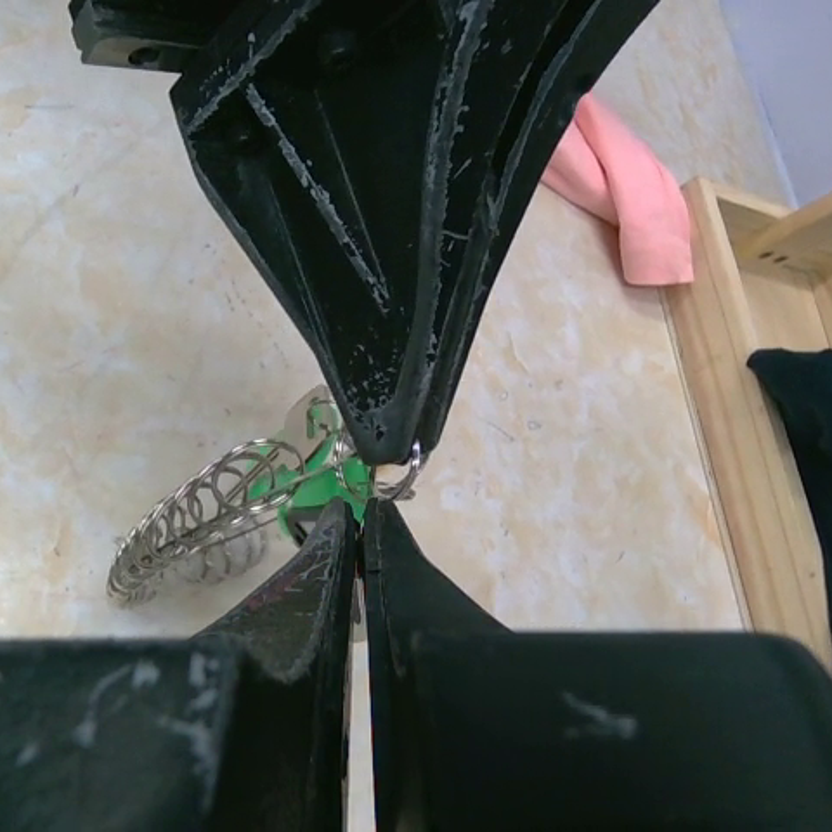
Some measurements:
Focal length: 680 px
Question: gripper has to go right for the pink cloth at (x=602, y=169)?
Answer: Yes

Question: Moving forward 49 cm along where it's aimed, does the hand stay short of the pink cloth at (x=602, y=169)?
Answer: No

